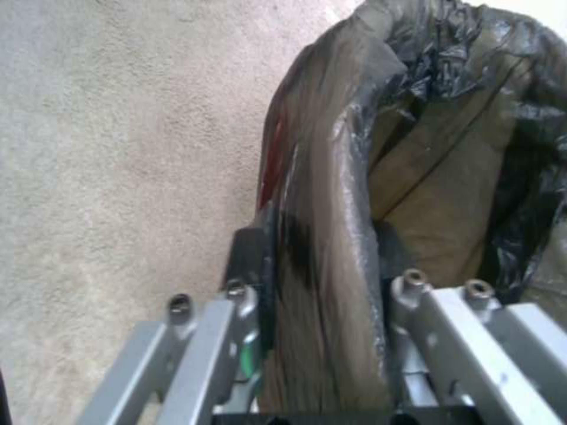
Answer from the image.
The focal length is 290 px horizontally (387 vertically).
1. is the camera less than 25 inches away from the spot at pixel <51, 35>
yes
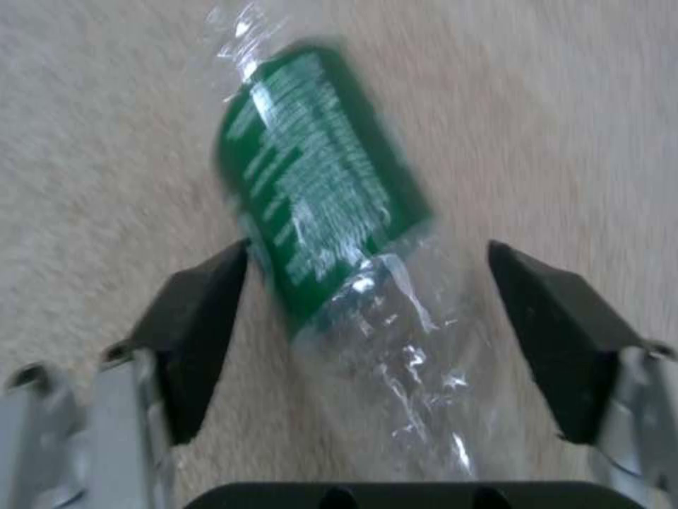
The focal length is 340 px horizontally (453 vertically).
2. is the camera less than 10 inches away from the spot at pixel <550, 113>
yes
